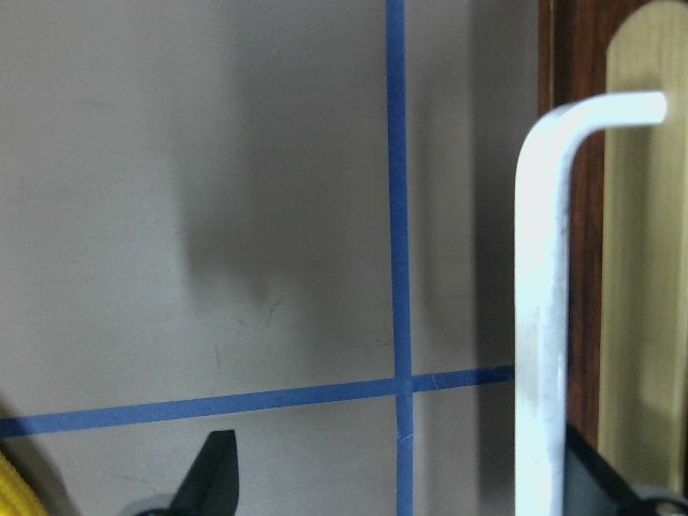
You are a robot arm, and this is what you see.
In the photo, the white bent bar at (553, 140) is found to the right of the gripper.
